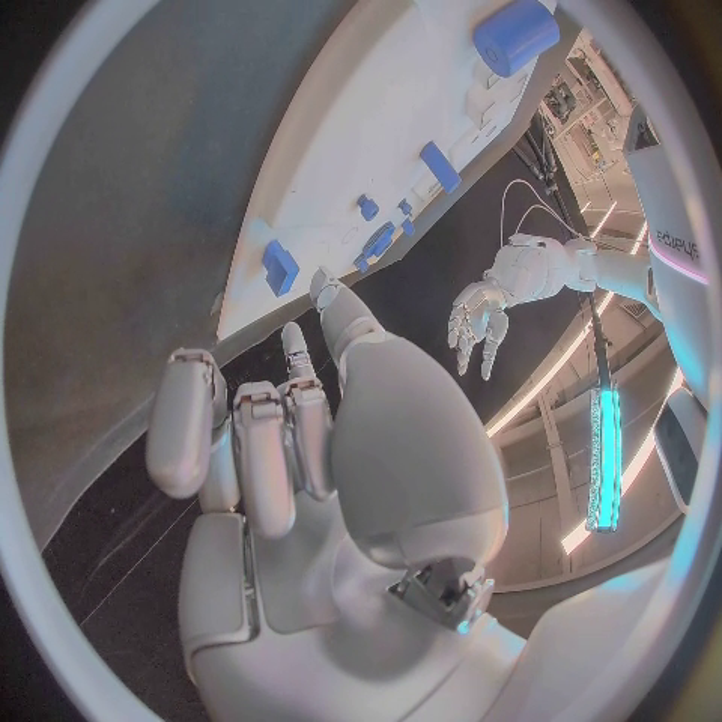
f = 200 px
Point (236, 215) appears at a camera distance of 81 millimetres.
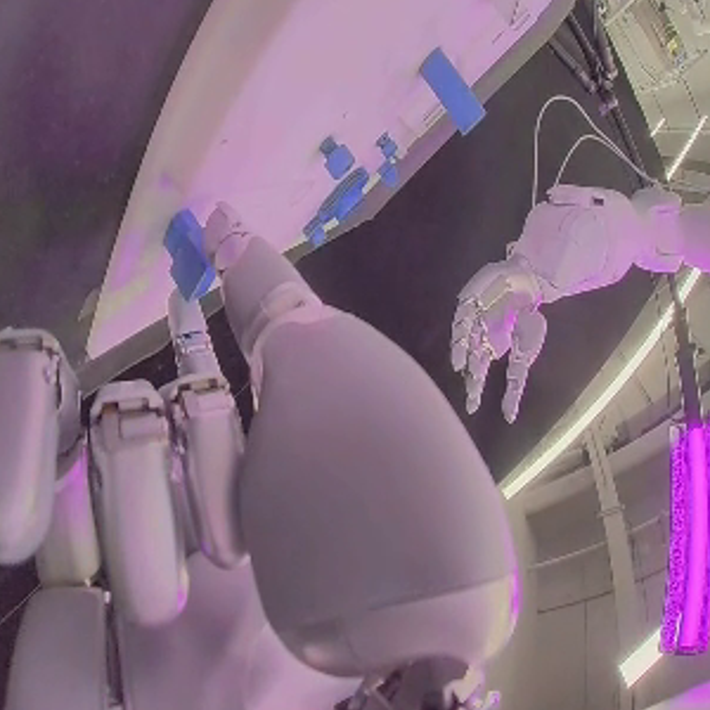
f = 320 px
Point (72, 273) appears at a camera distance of 78 millimetres.
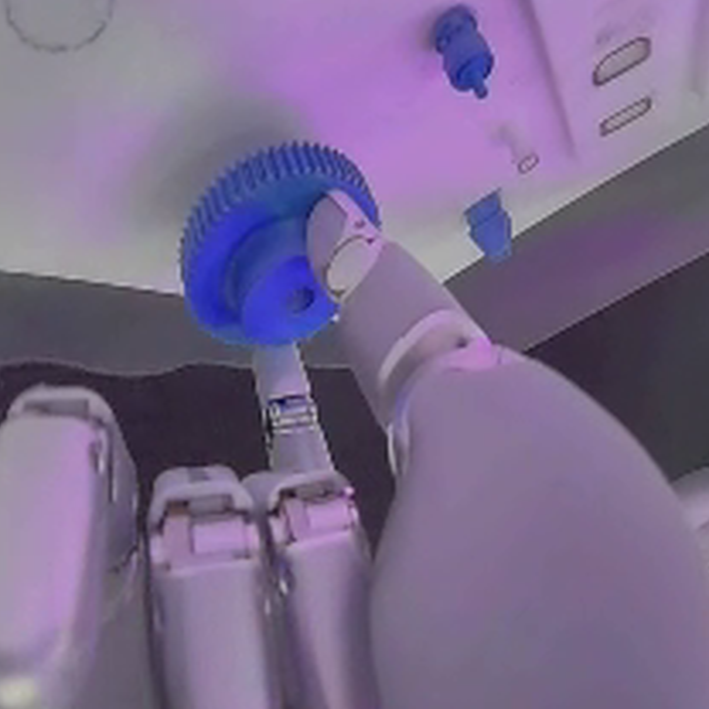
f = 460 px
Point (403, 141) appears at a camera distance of 165 millimetres.
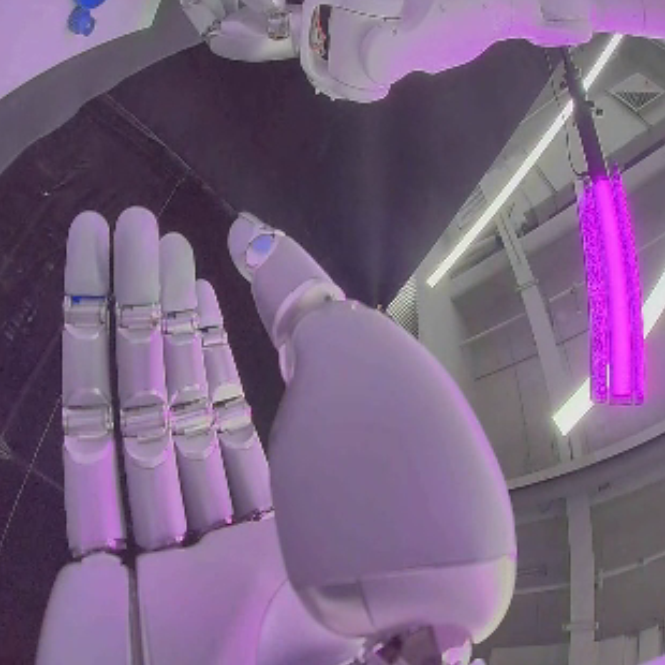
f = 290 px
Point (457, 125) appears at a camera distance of 1048 millimetres.
